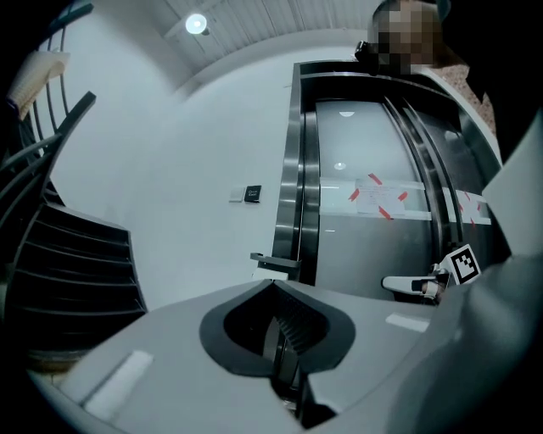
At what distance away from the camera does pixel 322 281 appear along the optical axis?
59.4 cm

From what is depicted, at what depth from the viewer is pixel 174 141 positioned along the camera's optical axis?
1265 millimetres

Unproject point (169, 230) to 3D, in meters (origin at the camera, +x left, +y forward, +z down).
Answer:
(0.764, 0.809, 0.105)

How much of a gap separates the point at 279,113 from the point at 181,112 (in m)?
2.320

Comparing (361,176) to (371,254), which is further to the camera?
(361,176)

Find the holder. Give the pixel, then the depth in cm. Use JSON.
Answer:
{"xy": [273, 260], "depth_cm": 39.1}

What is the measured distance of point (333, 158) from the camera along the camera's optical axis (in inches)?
30.00

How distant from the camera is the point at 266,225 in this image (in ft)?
1.907

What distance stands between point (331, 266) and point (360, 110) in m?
1.289

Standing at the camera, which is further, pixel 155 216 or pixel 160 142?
pixel 160 142

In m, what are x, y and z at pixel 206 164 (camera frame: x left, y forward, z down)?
(0.481, 0.854, -0.389)

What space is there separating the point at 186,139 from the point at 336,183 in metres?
1.553

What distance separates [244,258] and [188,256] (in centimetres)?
39.5

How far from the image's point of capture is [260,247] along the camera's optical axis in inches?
22.14

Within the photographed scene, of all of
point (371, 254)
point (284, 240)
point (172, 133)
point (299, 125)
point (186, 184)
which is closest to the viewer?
point (284, 240)

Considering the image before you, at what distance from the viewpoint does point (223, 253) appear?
24.06 inches

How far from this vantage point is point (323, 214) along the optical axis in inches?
27.14

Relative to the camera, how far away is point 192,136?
1.115m
